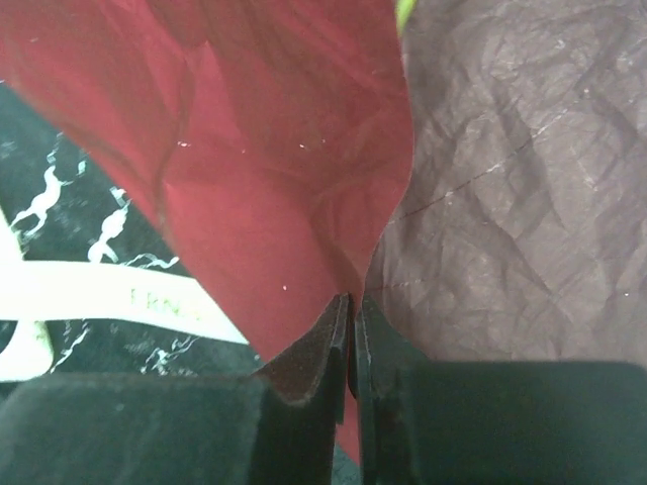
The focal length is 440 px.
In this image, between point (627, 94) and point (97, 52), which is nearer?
point (627, 94)

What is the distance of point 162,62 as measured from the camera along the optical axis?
18.0 cm

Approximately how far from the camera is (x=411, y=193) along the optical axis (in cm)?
17.4

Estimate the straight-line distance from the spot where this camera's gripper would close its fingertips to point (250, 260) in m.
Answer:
0.05

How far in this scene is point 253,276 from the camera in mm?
189

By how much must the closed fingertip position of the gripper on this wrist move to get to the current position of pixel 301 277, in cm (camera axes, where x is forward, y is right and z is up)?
(3.4, -1.2, 0.5)

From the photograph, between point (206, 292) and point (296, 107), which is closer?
point (296, 107)

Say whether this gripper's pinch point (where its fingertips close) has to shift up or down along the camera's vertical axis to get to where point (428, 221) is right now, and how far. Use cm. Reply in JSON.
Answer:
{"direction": "up", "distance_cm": 2.8}

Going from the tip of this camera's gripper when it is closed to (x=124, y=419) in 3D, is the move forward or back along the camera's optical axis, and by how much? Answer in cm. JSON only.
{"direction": "back", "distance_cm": 11.7}

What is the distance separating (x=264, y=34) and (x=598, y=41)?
4.90 inches

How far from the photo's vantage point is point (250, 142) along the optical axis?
178mm

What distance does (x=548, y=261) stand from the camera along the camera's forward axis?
0.17m

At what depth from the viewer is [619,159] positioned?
156 millimetres

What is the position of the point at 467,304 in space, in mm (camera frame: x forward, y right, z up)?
(177, 60, -26)

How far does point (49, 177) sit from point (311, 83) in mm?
128

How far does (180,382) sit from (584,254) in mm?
173

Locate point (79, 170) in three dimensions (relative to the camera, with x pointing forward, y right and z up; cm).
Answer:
(20.2, -10.8, 3.2)

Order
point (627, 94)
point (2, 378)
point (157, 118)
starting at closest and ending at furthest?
point (627, 94)
point (157, 118)
point (2, 378)

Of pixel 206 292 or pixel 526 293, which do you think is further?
pixel 206 292

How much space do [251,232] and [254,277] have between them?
0.064 feet

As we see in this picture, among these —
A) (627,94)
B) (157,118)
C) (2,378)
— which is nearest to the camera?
(627,94)

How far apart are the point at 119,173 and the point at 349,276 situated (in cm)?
10.8

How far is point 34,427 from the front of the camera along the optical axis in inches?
1.29

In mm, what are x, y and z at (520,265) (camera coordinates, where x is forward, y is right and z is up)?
(170, 79, -9)

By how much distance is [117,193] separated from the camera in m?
0.20

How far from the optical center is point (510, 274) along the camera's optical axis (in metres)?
0.17

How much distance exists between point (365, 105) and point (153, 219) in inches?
4.04
